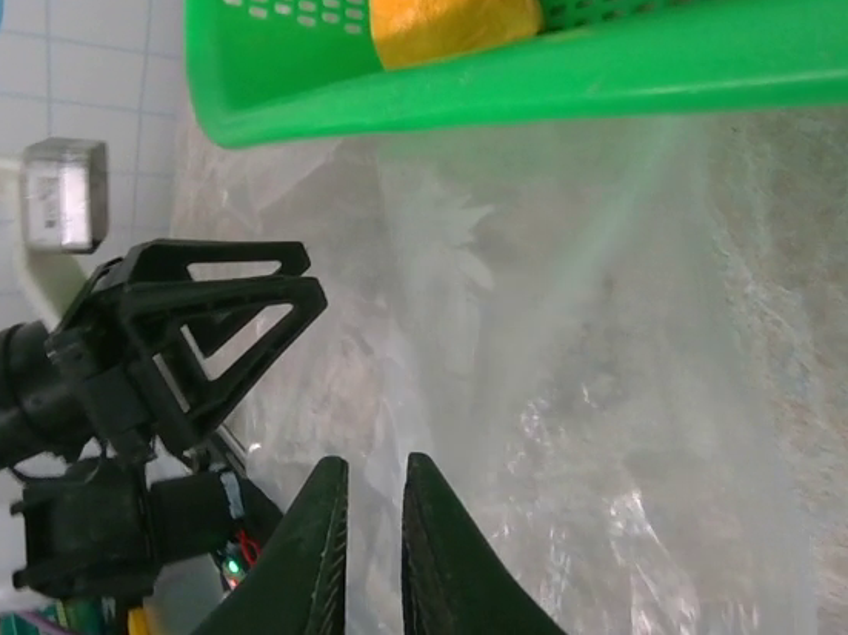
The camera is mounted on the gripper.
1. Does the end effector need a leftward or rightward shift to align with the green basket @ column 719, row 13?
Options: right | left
right
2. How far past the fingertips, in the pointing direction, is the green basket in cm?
2.0 cm
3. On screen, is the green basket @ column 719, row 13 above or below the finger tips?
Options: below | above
above
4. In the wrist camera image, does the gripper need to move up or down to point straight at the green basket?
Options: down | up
up
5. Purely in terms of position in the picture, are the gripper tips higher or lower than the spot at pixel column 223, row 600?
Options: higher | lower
higher
